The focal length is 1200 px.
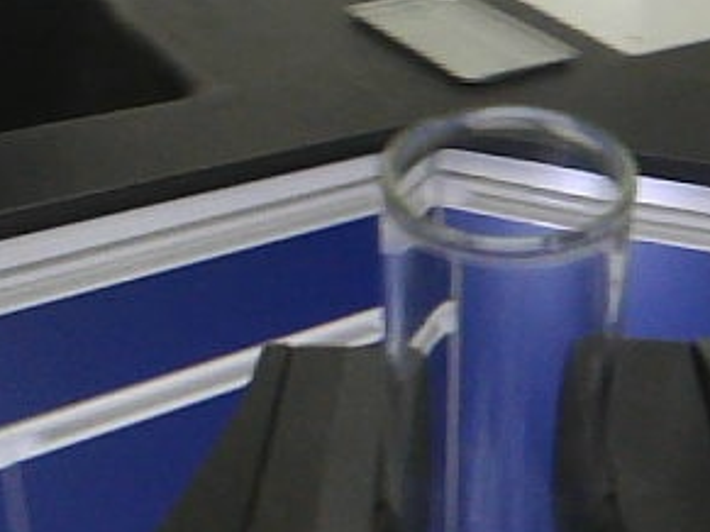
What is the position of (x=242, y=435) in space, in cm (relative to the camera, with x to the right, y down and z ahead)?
(-1.0, 1.5, 11.1)

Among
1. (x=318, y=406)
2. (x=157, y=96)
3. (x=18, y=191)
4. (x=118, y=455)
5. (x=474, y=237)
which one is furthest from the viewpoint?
(x=157, y=96)

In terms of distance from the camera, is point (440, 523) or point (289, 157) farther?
point (289, 157)

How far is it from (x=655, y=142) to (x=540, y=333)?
102.8 cm

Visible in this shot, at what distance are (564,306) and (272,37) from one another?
4.029ft

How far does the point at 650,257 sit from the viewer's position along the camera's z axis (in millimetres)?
1133

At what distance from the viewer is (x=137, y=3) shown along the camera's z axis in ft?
4.501

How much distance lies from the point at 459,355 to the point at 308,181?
1029mm

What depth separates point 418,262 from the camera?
99mm

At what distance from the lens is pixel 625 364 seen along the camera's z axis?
0.119 m

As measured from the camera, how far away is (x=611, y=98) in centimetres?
116.6

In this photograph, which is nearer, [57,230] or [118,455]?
[57,230]

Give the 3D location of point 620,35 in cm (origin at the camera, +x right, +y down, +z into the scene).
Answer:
(28.8, -24.8, 127.1)

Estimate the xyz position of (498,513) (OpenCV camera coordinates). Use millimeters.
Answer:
(12, 20, 101)

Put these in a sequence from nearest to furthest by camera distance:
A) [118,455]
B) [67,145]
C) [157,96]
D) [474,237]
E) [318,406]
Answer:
[474,237] → [318,406] → [67,145] → [118,455] → [157,96]

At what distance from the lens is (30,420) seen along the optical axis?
109.3 centimetres

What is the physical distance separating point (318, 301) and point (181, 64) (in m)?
0.276

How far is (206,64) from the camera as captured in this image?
1.224 metres

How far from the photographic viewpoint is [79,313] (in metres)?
1.069

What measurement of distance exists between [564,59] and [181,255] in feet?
1.462

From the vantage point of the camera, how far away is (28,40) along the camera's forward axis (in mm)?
1465

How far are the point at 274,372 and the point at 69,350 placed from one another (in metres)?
0.989

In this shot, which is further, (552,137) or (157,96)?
(157,96)
